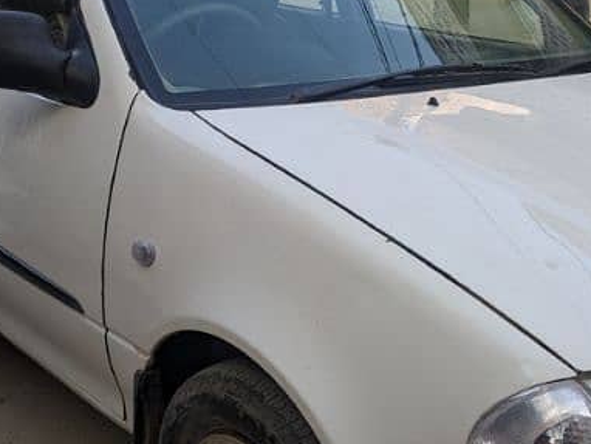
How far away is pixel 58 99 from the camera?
2569 millimetres

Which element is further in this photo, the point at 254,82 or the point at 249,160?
the point at 254,82

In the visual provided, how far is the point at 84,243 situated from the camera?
254cm

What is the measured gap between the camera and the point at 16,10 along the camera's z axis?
9.61ft

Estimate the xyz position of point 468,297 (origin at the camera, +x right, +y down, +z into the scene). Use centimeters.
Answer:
(28, 12, 169)

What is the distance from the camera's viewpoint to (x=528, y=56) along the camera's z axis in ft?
9.78

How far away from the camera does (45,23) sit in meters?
2.60

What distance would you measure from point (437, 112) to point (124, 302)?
2.72 feet

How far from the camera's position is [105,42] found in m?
2.50

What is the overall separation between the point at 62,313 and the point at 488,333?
55.3 inches

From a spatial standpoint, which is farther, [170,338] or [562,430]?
[170,338]

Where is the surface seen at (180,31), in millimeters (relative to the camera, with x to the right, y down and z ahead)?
(-268, -448, 2573)

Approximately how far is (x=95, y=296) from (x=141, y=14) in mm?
668

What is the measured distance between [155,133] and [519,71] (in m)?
1.06

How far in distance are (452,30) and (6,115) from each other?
122 cm

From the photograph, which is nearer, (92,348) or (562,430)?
(562,430)

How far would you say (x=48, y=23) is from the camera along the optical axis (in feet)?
9.10

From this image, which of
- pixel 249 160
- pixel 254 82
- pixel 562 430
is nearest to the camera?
pixel 562 430

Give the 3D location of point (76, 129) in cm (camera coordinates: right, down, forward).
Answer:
(-51, -22, 256)

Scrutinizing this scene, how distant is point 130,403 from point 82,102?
0.70 m

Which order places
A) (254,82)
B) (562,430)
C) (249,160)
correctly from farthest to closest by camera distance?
(254,82) → (249,160) → (562,430)

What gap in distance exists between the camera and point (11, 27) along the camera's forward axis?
97.7 inches

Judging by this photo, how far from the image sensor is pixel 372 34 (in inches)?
108
